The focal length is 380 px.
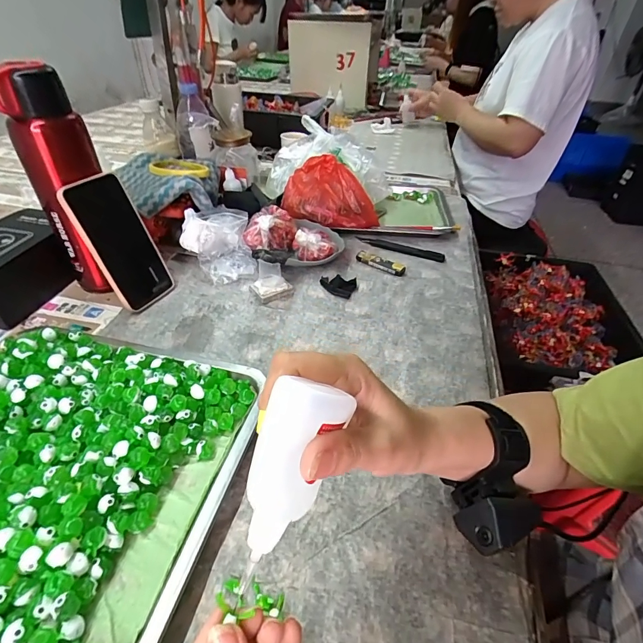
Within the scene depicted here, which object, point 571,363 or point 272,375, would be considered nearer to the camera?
point 272,375

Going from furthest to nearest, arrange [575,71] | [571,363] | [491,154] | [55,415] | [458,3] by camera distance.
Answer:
[458,3] → [491,154] → [575,71] → [571,363] → [55,415]

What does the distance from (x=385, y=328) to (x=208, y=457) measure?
0.838ft

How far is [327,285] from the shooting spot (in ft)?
1.777

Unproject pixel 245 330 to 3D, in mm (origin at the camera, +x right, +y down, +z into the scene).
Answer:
(-95, 11, 477)

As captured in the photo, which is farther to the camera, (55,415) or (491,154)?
(491,154)

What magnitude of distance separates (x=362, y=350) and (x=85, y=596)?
32.3 cm

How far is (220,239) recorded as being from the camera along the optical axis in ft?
1.841

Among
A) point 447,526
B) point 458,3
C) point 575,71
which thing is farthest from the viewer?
point 458,3

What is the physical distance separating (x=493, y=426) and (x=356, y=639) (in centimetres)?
16.8

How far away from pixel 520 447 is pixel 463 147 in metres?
1.024

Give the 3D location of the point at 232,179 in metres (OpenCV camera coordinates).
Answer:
(-0.159, -0.252, 0.678)

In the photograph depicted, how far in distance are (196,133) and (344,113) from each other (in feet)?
2.516

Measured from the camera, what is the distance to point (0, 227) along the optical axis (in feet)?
1.657

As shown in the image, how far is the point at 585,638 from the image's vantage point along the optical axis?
1.000 ft

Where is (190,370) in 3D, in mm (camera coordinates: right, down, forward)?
(-131, 49, 380)

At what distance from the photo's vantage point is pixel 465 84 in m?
1.658

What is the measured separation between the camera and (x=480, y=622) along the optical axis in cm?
25.4

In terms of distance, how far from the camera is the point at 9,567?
0.808 feet

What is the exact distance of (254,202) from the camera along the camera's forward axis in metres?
0.664

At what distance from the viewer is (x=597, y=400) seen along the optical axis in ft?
0.917

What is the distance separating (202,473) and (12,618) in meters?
0.140

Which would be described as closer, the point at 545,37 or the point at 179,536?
the point at 179,536
